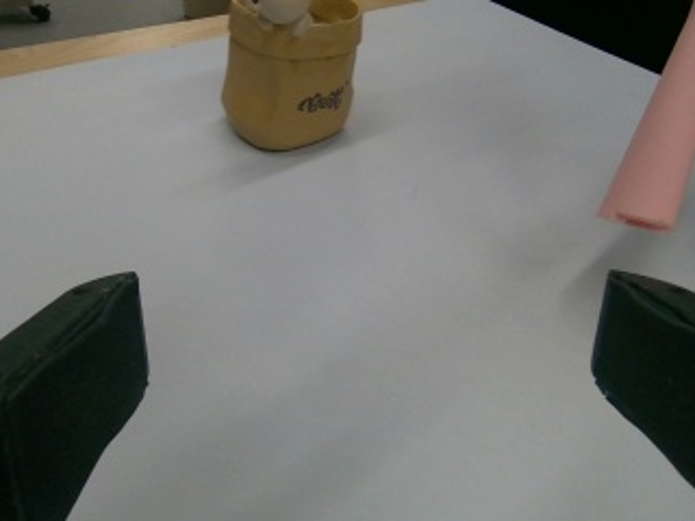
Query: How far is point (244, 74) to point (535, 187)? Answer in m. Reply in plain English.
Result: The straight-line distance between point (244, 74) and point (535, 187) is 0.196 m.
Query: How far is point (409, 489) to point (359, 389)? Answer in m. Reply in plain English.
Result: The straight-line distance between point (409, 489) and point (359, 389) is 0.041 m.
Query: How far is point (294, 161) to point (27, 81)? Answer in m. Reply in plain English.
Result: The straight-line distance between point (294, 161) and point (27, 81) is 0.202 m.
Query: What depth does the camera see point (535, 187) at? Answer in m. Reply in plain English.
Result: The range from the camera to point (535, 187) is 0.313 m.
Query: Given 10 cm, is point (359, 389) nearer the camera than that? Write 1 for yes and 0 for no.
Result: 0
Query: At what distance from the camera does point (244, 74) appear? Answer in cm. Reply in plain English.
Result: Point (244, 74) lies at roughly 27.2 cm from the camera.
